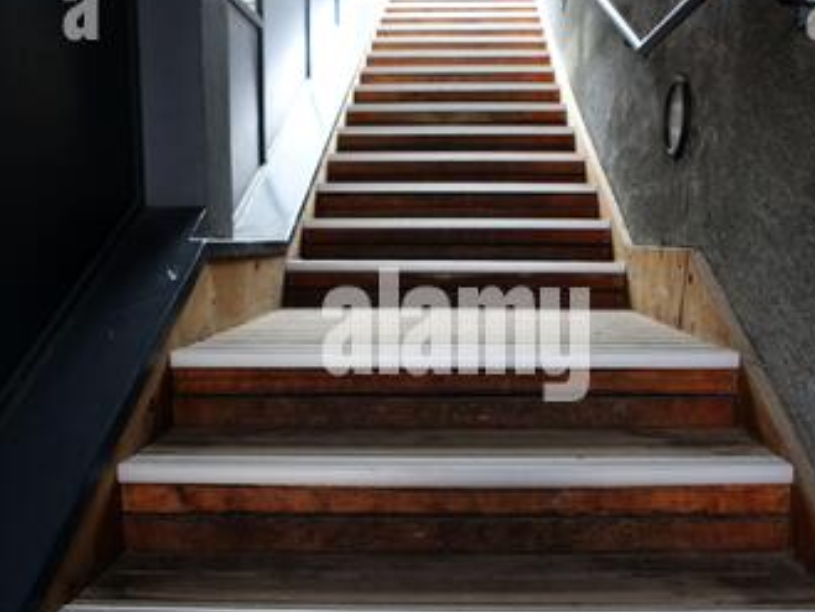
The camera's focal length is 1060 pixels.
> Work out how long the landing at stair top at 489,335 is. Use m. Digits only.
1.18
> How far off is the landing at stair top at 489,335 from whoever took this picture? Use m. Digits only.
2.36
